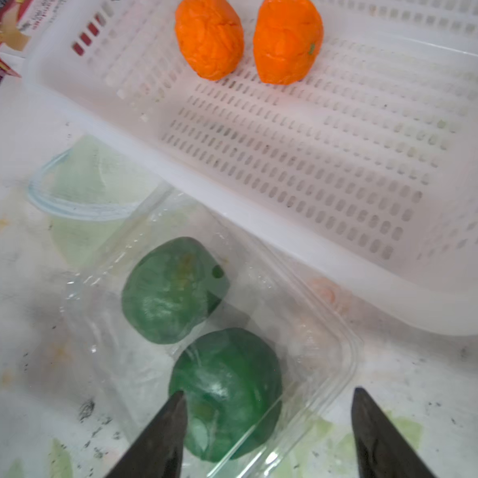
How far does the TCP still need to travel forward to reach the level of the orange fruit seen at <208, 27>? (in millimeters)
253
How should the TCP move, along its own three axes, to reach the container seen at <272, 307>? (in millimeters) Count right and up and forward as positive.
[3, -54, 115]
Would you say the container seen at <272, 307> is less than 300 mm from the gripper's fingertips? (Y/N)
Y
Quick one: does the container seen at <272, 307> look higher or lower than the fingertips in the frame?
higher
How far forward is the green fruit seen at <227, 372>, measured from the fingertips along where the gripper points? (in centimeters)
5.2
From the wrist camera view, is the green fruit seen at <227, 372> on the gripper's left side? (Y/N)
Y
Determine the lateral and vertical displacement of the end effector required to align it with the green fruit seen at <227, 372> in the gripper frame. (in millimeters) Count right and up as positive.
[-25, -49]
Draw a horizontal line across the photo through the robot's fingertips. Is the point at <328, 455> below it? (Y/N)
Y
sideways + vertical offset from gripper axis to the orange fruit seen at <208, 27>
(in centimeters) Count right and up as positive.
[-5.9, 14.5]
